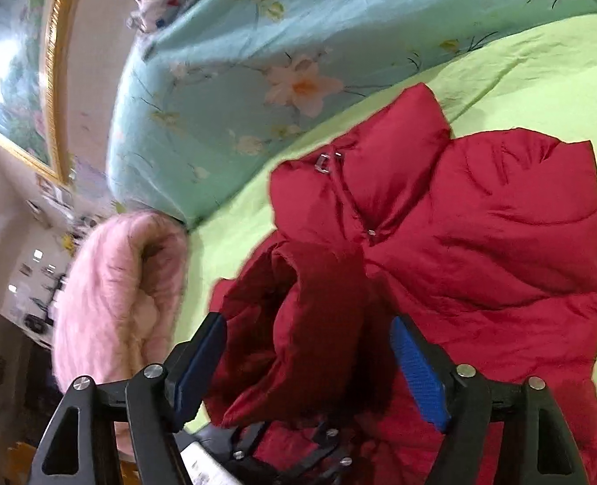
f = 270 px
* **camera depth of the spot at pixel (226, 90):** 0.337m
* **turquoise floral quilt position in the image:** (255, 51)
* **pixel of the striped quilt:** no striped quilt in this image
